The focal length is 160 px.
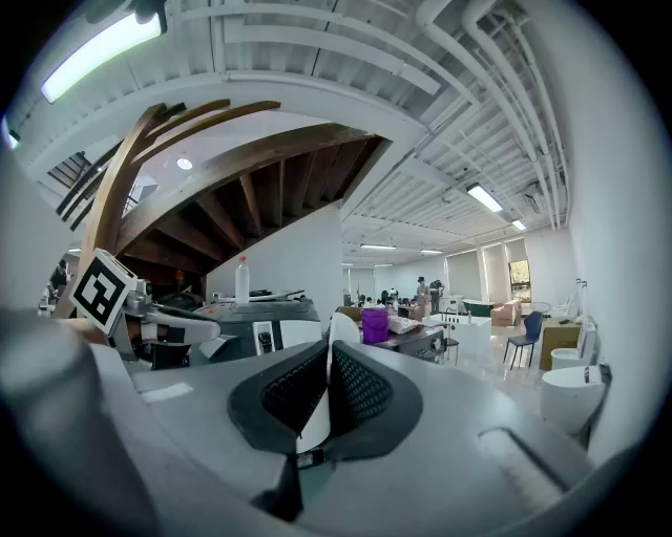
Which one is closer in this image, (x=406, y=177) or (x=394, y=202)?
(x=406, y=177)

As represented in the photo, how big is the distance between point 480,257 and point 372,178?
507.4cm

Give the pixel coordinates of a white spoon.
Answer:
(313, 417)

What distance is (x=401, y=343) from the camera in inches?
28.18

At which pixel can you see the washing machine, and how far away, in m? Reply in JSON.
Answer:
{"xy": [274, 316], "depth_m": 0.654}

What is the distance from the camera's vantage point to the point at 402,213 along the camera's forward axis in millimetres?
3026

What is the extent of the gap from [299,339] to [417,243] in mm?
5061

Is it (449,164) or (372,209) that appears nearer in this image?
(449,164)

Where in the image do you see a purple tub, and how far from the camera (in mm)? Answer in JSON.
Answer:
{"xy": [375, 323], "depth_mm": 796}

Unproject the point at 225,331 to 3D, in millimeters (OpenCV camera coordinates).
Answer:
(-426, 270, 525)

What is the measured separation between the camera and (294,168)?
1138mm

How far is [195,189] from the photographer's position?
61.3 centimetres

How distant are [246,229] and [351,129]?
1.358 metres

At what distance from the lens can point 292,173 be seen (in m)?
1.195

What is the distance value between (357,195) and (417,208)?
1.511 metres

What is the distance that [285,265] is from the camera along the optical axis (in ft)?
6.400

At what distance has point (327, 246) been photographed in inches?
87.13

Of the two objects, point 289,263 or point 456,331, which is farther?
point 456,331

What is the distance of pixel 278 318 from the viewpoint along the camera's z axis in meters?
0.655

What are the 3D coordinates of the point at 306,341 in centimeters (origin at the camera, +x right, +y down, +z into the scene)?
(-13.2, 37.5, 71.2)
